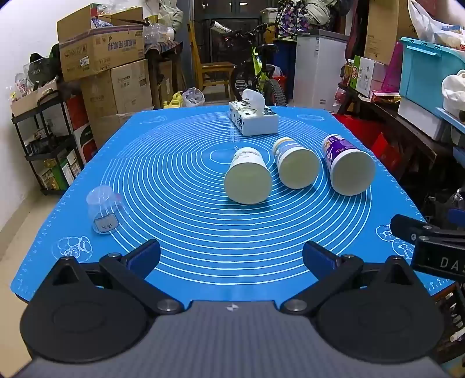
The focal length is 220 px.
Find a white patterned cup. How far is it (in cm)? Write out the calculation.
Pixel: (248, 179)
Opposite edges: (228, 168), (272, 185)
Size in the image = √((272 − 228)² + (185 − 168)²) = 47 px
True size ≈ 6.4 cm
Depth = focal length × true size / size in the image = 220 × 6.4 / 47 = 30.0 cm
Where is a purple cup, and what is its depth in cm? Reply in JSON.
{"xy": [349, 169], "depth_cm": 29.8}
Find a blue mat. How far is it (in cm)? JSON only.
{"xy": [203, 233], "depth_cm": 27.2}
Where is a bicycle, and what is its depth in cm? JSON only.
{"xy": [259, 78], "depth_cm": 115.3}
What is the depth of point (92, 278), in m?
0.079
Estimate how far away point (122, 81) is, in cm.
91.8
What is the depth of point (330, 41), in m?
1.122
